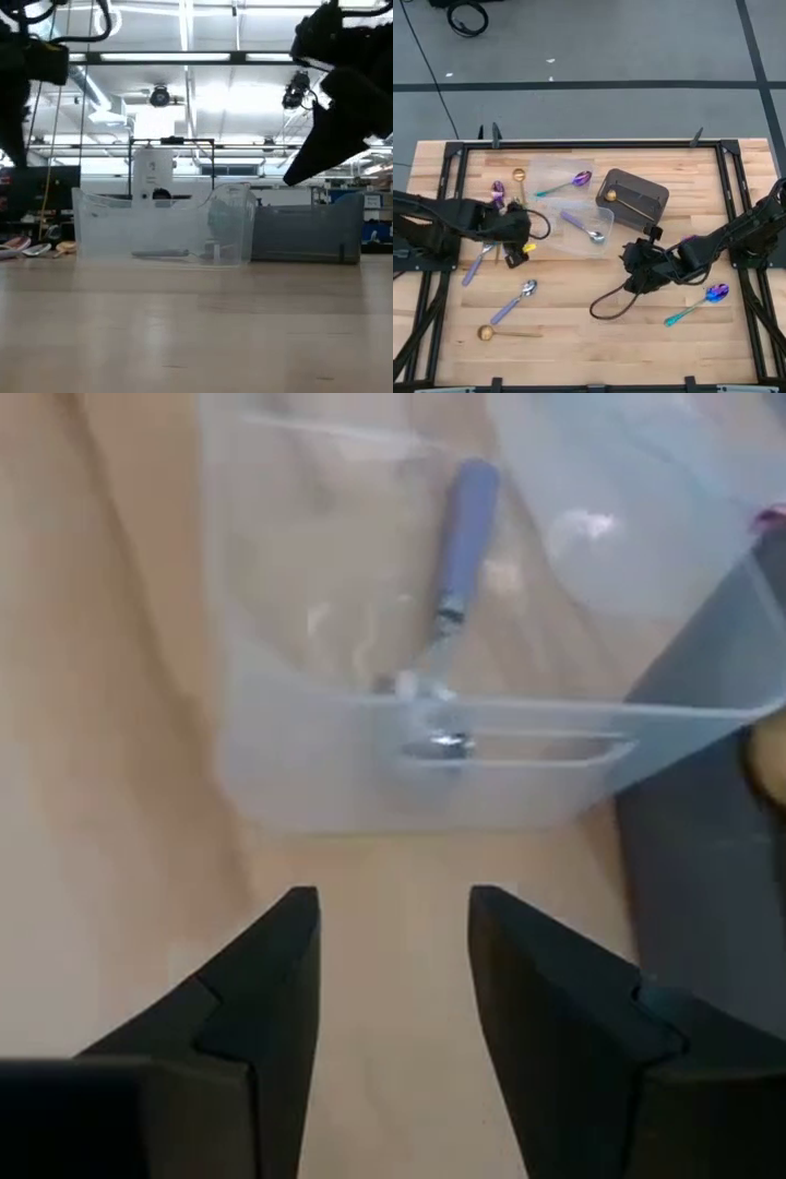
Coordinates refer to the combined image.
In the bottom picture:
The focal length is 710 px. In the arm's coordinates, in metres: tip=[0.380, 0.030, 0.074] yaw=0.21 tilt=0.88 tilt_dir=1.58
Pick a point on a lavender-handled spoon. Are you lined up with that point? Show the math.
Lavender-handled spoon: pixel (450, 590)
Going straight down, the gripper lands at: (301, 1014)
Error right in the picture ≈ 0.050 m
Error up in the picture ≈ 0.150 m
Picture right, in the arm's axes = (cos(yaw), sin(yaw)) = (cos(0.21), sin(0.21)) = (0.978, 0.208)
Picture up, in the arm's axes = (-sin(yaw), cos(yaw)) = (-0.208, 0.978)
Move = error right × picture right + error up × picture up = 0.050 × (0.978, 0.208) + 0.150 × (-0.208, 0.978) = (0.018, 0.157) m
Target = tip + move = (0.380, 0.030) + (0.018, 0.157) = (0.398, 0.187) m
Length of the move = √(0.018² + 0.157²) = 0.158 m
Lined up (within 0.02 m)? 0.158 ≥ 0.02, so no
